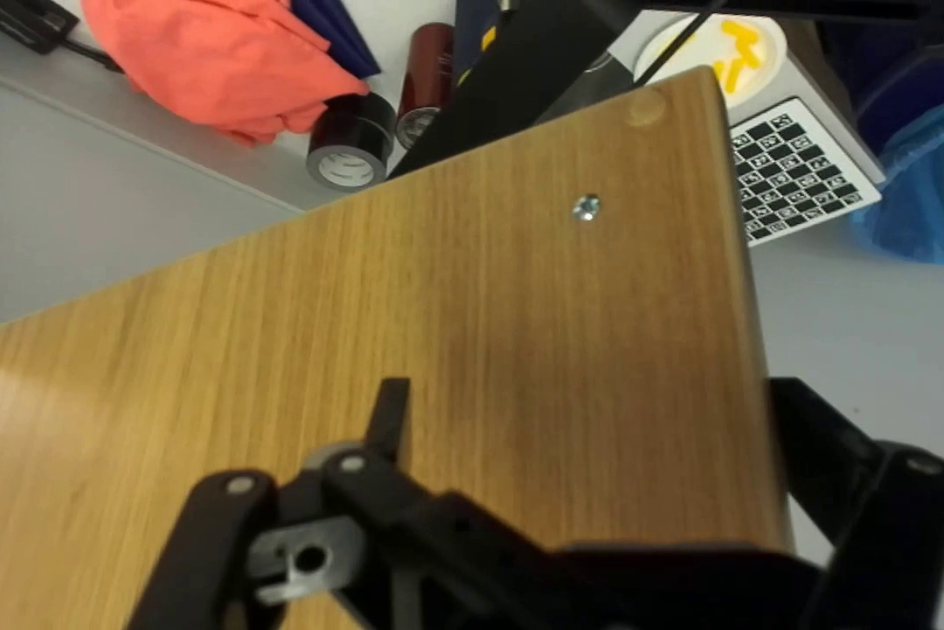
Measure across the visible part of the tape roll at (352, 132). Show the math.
Physical size ≈ 11.4 cm
Edges: (311, 134), (391, 147)
Size in pixels = √((391 - 311)² + (147 - 134)²) = 81 px
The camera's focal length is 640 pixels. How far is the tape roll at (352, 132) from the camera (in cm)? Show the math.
Depth = focal length × physical size / size in pixels = 640 × 11.4 / 81 = 90.1 cm
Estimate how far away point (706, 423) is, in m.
0.141
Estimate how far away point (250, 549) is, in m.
0.098
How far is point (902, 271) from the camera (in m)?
1.342
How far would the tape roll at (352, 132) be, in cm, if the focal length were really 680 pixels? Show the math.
Depth = focal length × physical size / size in pixels = 680 × 11.4 / 81 = 95.7 cm
